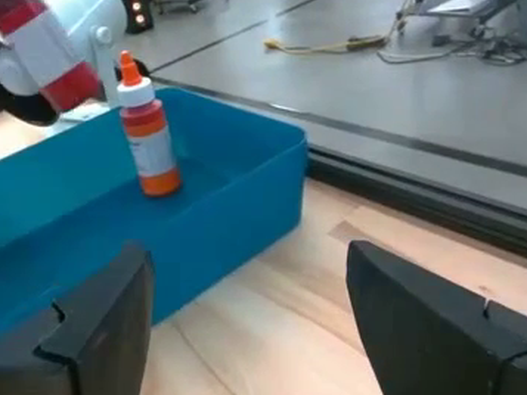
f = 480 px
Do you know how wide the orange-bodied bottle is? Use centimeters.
3.5

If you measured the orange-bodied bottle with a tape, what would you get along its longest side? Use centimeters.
12.2

